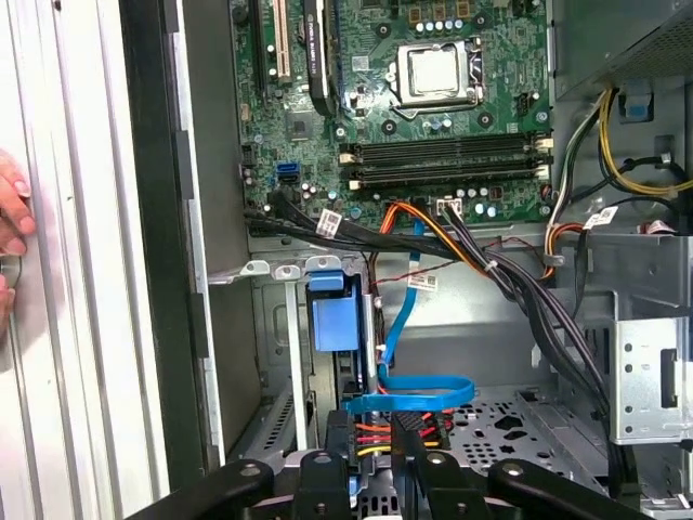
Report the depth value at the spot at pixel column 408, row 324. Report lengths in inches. ~14.7in
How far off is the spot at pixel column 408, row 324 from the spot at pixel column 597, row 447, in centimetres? ~16.1cm
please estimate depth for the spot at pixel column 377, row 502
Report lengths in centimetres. ~22.5cm
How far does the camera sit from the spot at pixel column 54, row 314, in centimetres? ~39.3cm
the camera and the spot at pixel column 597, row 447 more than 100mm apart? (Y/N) Y
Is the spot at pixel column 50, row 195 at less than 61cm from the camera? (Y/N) Y
